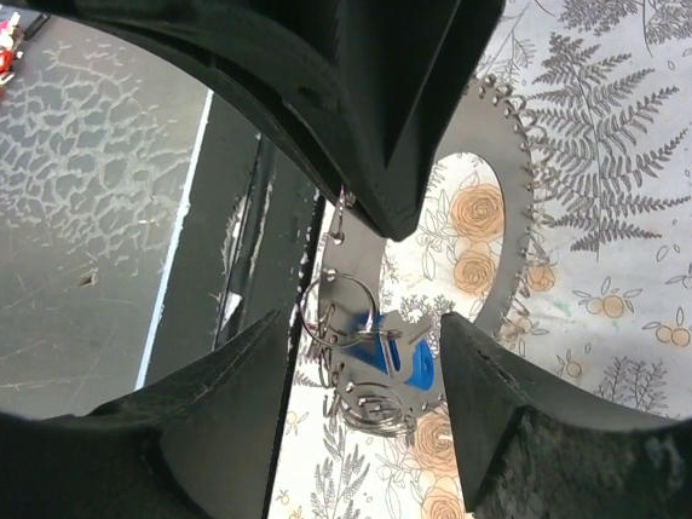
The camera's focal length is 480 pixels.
Question: If I drew a straight line from the surface at (x=437, y=437) to the surface at (x=196, y=287), how long would it be? [centimetres] Reply in plain English.
Answer: Best guess: 21.5 cm.

Question: what depth is the surface at (x=425, y=13) at
[centimetres] Reply in plain English.
Answer: Its depth is about 10.9 cm.

Question: depth of the surface at (x=437, y=437)
[centimetres] Reply in plain English.
Answer: Somewhere near 28.6 cm.

